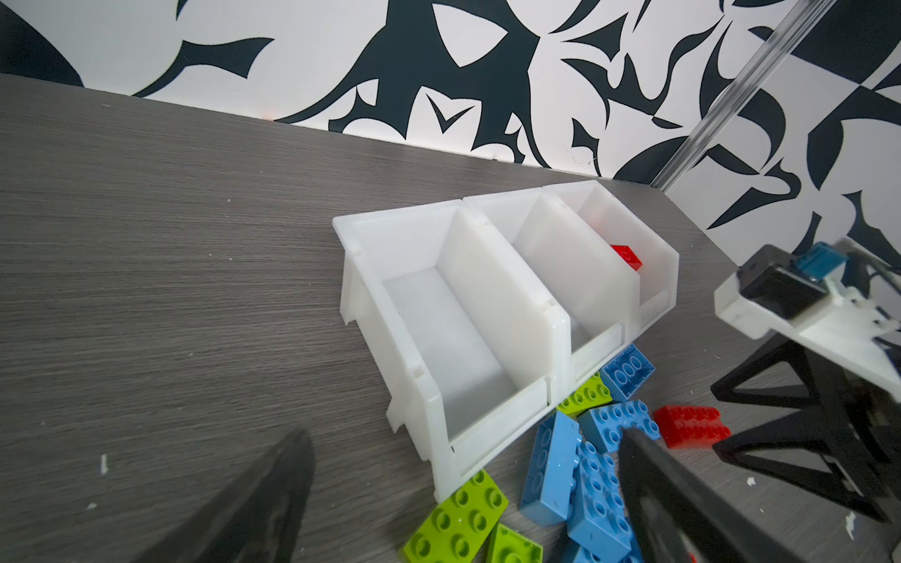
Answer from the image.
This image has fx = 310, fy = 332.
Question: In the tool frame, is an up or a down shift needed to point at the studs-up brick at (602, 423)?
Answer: To aim directly at the studs-up brick at (602, 423), the end effector must shift, in its own frame, down.

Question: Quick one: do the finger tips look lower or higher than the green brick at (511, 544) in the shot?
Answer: In the shot, the finger tips appear higher than the green brick at (511, 544).

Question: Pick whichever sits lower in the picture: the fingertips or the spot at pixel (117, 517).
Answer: The spot at pixel (117, 517) is lower in the picture.

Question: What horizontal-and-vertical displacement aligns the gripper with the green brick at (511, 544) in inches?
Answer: Move the gripper 1.3 in right and 5.7 in down.

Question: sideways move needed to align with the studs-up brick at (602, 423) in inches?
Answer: About 4.7 in right.

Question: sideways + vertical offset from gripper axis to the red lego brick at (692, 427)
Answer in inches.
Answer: To line the gripper up with the red lego brick at (692, 427) in its own frame, it should move 8.6 in right and 6.6 in down.

